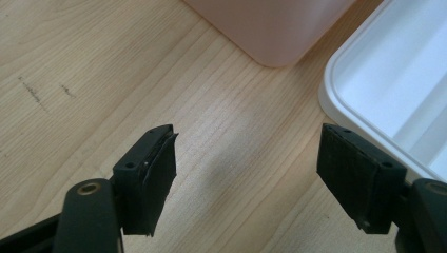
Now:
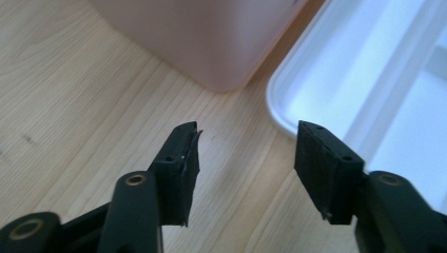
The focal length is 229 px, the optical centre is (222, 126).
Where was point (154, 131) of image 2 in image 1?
[194, 98]
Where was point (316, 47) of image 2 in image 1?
[379, 32]
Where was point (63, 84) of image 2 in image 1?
[105, 38]
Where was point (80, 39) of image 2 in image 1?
out of view
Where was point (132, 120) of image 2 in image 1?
[172, 84]
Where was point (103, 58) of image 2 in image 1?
[148, 16]
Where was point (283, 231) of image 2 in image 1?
[318, 219]
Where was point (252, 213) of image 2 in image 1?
[288, 197]
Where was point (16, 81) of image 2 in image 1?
[58, 29]
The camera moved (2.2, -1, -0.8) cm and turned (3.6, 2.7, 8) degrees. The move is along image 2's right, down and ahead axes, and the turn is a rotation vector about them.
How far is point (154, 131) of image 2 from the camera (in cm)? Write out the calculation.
Match in image 1: (194, 98)
Lens distortion: small
Without the rotation = (194, 98) rotated by (-3.6, -2.7, -8) degrees = (181, 117)
Disparity in x = 181 - 154 = 27 px
Pixels from centre = 181 - 222 = -41 px
Depth = (focal length · move right - pixels from centre · move ahead) / disparity = (229 · 2.2 - (-41) · (-0.8)) / 27 = (503.8 - 32.8) / 27 = 471 / 27 = 17.4 cm
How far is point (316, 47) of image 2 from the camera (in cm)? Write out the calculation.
Match in image 1: (379, 32)
Lens distortion: small
Without the rotation = (379, 32) rotated by (-3.6, -2.7, -8) degrees = (347, 32)
Disparity in x = 347 - 316 = 31 px
Pixels from centre = 347 - 222 = 125 px
Depth = (focal length · move right - pixels from centre · move ahead) / disparity = (229 · 2.2 - 125 · (-0.8)) / 31 = (503.8 - (-100)) / 31 = 603.8 / 31 = 19.5 cm
